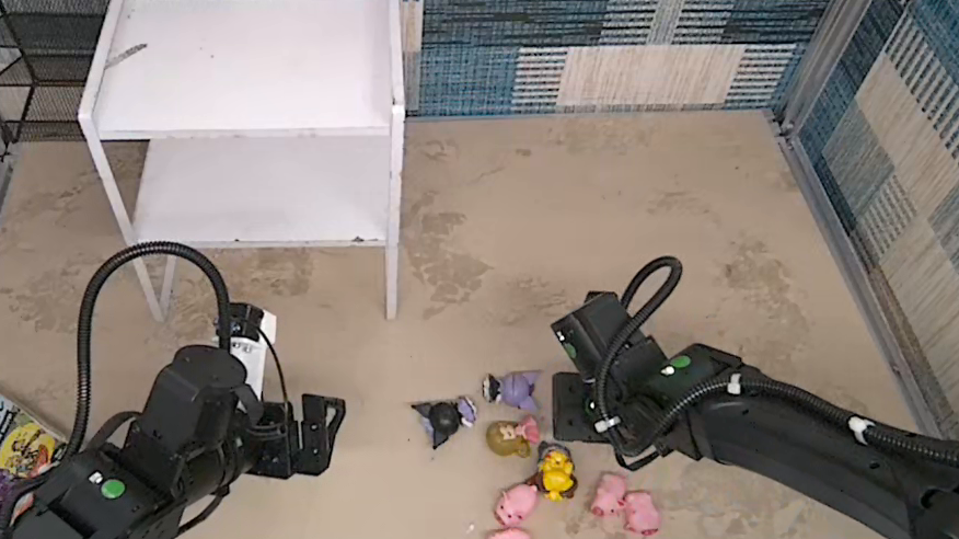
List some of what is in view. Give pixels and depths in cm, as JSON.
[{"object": "olive green figure toy", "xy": [504, 436], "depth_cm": 89.4}, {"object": "black purple bat toy", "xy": [441, 417], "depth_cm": 91.7}, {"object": "white two-tier shelf", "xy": [305, 127], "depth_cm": 76.5}]
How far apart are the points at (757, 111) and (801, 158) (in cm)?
9.5
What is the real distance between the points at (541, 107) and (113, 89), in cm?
69.1
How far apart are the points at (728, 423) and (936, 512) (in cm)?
15.2
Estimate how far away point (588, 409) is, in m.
0.781
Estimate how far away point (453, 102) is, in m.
1.259
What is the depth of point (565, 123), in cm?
123.8
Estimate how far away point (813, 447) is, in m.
0.533
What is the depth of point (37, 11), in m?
1.119
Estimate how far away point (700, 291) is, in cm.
105.5
